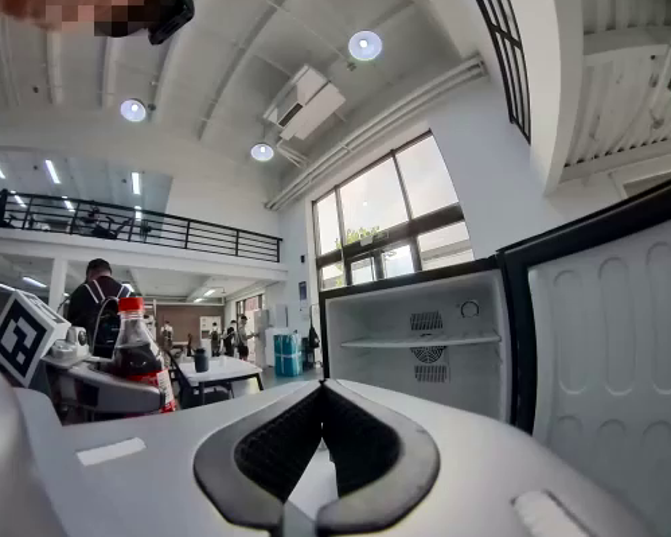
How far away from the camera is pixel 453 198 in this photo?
3100 millimetres

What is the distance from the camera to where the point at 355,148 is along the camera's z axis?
4.115m

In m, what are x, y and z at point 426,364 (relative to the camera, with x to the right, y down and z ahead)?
(0.258, 0.261, 0.507)

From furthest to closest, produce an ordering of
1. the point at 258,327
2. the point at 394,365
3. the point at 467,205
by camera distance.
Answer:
the point at 258,327, the point at 467,205, the point at 394,365

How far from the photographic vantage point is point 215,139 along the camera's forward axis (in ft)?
13.550

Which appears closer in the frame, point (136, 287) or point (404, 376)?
point (404, 376)

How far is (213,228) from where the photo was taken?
14.180 feet

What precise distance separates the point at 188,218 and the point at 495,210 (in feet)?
18.854

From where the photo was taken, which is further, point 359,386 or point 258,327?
point 258,327

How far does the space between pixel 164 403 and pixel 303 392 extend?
0.175 m

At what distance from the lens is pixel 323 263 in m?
4.998

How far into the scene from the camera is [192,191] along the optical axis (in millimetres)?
4069

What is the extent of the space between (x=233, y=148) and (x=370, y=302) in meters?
5.814

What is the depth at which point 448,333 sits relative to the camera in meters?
0.491

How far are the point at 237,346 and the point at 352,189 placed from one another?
15.921 ft

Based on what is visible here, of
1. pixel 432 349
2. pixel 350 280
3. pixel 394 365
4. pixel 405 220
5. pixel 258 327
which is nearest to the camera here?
pixel 432 349

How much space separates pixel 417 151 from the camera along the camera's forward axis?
3599 mm

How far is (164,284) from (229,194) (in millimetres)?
2864

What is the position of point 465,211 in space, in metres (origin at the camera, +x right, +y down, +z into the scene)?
(1.917, -0.848, 2.707)

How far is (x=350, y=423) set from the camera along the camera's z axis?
0.077m

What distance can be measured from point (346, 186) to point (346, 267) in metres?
1.970

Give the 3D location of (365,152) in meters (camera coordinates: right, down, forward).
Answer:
(0.651, -2.481, 4.075)

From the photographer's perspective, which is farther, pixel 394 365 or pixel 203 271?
pixel 203 271
